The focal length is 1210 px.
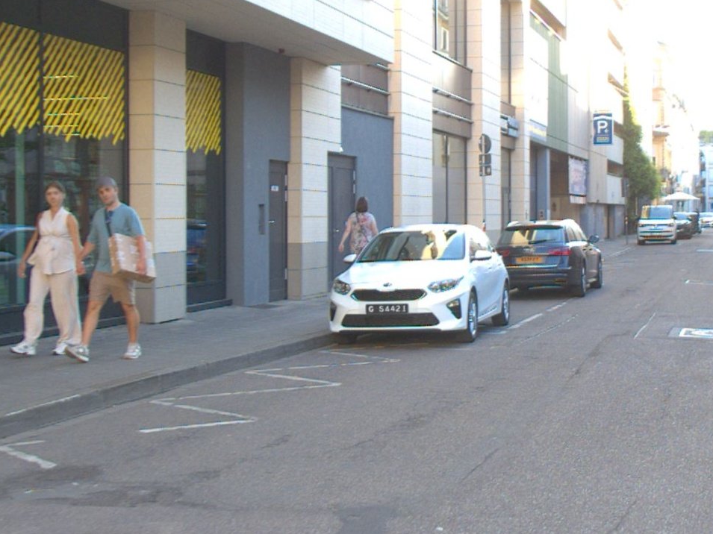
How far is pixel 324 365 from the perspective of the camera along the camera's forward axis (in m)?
12.8

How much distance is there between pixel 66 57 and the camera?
1426 centimetres

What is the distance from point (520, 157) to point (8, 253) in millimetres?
24940

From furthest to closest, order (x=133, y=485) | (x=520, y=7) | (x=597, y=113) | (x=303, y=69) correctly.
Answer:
(x=597, y=113), (x=520, y=7), (x=303, y=69), (x=133, y=485)

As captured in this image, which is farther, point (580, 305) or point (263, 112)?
point (580, 305)

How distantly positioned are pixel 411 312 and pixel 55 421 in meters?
5.98

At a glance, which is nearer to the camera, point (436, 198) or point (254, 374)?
point (254, 374)

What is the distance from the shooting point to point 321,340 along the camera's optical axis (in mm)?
15081

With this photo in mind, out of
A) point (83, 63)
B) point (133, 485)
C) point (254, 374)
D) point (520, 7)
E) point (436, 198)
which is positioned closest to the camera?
point (133, 485)

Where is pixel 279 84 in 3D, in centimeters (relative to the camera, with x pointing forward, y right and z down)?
(1972, -125, -284)

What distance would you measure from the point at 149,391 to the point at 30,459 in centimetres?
294

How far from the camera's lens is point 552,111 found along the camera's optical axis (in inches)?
1870

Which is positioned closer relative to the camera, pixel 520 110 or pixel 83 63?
pixel 83 63

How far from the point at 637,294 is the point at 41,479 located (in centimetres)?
1671

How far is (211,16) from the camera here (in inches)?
633

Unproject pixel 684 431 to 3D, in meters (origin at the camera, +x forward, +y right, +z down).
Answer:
(8.60, 2.36, 1.13)

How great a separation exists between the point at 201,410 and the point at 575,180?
46.2 m

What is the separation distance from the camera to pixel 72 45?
567 inches

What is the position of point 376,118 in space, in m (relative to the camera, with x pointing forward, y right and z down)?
(24.78, 0.42, -2.90)

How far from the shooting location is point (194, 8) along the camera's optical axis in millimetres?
15433

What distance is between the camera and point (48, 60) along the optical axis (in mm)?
13823

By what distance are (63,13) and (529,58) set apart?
93.9 ft

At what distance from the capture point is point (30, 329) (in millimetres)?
13557
